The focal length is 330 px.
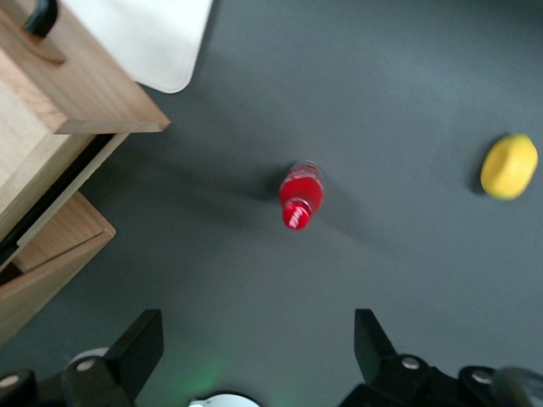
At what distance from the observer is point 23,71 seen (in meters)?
0.20

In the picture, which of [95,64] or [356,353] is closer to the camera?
[356,353]

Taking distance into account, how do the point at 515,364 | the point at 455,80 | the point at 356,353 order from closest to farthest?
the point at 356,353
the point at 455,80
the point at 515,364

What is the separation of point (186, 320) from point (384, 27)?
577mm

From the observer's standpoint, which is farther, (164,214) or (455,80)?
(164,214)

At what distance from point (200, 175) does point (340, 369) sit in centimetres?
42.9

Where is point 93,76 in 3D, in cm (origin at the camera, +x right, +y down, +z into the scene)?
(-14.7, -10.3, 26.2)

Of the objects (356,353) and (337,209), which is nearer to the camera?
(356,353)

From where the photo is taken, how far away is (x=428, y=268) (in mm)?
516

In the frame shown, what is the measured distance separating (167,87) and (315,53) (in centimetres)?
22.3

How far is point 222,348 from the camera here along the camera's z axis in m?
0.62

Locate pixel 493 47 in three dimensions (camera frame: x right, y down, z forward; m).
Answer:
(0.283, -0.204, 0.420)

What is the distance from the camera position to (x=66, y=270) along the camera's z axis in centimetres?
49.4

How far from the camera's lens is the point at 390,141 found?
0.47 meters

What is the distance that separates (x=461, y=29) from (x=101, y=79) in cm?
43.2

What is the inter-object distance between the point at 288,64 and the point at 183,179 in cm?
24.0

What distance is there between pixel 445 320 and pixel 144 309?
535mm

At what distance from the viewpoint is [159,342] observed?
0.14 meters

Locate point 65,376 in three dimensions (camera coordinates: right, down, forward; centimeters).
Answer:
(-6.1, 5.1, 9.5)

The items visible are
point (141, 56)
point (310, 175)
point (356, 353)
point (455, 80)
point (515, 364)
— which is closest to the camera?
point (356, 353)

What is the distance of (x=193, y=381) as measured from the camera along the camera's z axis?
650mm

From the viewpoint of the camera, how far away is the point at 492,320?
0.53 metres

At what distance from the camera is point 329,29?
0.44 meters
